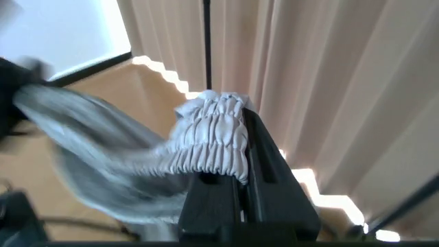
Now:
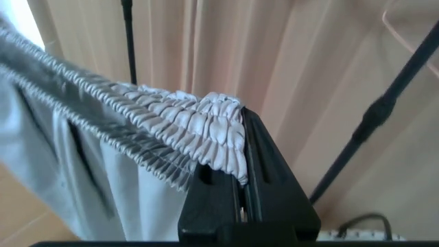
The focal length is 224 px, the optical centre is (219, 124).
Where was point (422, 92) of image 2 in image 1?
out of view
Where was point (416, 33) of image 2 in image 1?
out of view
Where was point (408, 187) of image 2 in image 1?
out of view
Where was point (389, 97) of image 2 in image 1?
out of view
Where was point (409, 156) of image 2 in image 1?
out of view
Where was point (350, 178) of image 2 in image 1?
out of view
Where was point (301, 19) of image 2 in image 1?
out of view
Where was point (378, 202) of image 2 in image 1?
out of view
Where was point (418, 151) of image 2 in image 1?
out of view
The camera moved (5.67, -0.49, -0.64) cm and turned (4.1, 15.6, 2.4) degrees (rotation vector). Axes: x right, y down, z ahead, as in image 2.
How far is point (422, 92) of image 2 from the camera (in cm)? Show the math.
In image 1: out of view, so can't triangulate
Estimated depth ≈ 50.1 cm
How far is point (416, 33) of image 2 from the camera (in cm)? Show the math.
In image 1: out of view, so can't triangulate
Estimated depth ≈ 45.1 cm
